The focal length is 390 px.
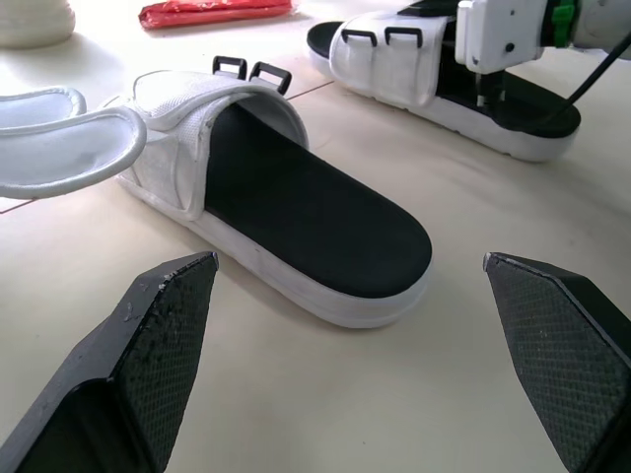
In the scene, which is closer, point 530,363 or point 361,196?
point 530,363

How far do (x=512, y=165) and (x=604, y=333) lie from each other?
0.276 meters

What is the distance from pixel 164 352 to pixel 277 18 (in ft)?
1.783

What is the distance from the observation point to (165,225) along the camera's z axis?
21.7 centimetres

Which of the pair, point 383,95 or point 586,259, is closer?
point 586,259

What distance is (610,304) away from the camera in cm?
6.8

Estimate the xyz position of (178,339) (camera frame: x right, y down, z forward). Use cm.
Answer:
(-2.7, 2.0, 7.5)

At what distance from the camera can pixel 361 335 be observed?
18.1 cm

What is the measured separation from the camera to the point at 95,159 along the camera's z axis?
15.1 cm

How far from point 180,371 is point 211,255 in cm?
3.3

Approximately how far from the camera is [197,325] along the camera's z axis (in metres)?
0.085

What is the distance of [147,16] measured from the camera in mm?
434

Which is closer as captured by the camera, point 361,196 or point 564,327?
point 564,327

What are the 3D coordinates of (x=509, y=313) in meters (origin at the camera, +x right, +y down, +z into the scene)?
(0.045, 0.018, 0.091)

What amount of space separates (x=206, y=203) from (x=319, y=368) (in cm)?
9.6

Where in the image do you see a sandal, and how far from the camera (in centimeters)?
(389, 73), 31.6 centimeters

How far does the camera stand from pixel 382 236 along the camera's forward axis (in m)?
0.195

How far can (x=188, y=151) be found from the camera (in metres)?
0.183
